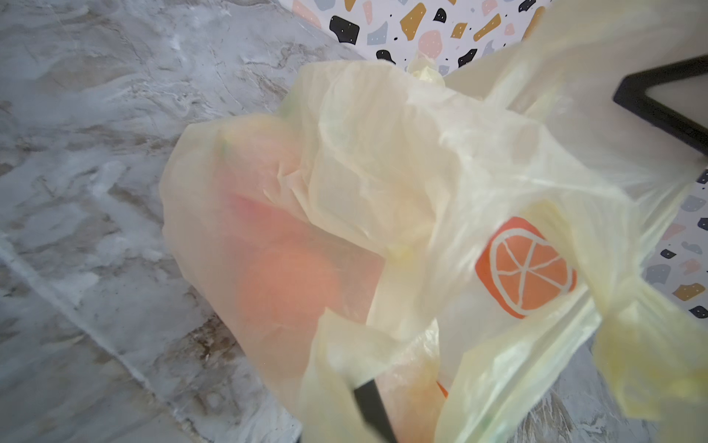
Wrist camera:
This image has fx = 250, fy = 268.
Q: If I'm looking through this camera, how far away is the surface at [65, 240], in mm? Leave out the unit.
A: 148
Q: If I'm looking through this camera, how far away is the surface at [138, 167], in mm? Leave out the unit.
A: 184
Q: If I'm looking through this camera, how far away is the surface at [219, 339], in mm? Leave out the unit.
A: 167
